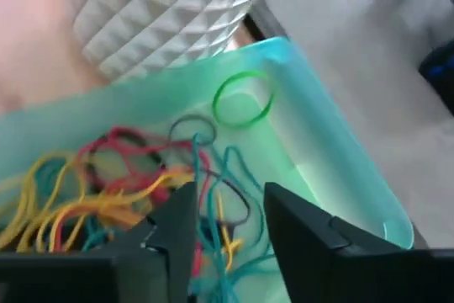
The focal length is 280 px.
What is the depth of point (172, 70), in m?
0.185
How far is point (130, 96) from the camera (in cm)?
18.0
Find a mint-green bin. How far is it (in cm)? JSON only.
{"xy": [303, 151], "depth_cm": 27.1}
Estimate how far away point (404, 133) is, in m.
1.718
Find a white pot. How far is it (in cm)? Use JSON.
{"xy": [140, 36], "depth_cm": 16.4}
